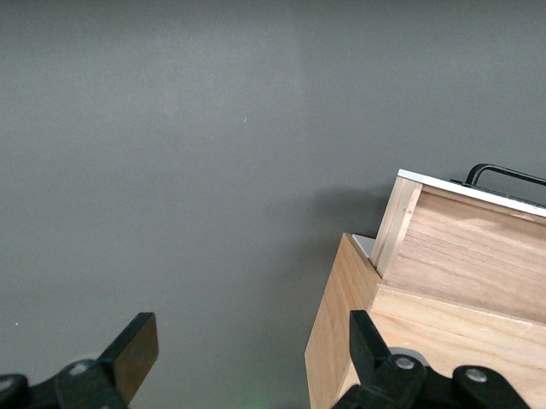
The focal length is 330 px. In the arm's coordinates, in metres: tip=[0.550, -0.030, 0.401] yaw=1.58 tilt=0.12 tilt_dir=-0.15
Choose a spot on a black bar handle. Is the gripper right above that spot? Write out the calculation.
Black bar handle: at (476, 170)
Spot straight below the gripper: (274, 195)
Offset right in the picture ≈ 0.252 m
Offset up in the picture ≈ 0.052 m
Picture right, in the arm's axes = (cos(yaw), sin(yaw)) = (cos(1.58), sin(1.58)) = (-0.009, 1.000)
Picture up, in the arm's axes = (-sin(yaw), cos(yaw)) = (-1.000, -0.009)
Move = offset right * picture right + offset up * picture up = 0.252 * (-0.009, 1.000) + 0.052 * (-1.000, -0.009) = (-0.054, 0.252) m
Goal = tip + move = (0.550, -0.030) + (-0.054, 0.252) = (0.496, 0.222) m
Length of the move = sqrt((-0.054)^2 + 0.252^2) = 0.258 m
Lined up (within 0.02 m)? 0.258 >= 0.02, so no
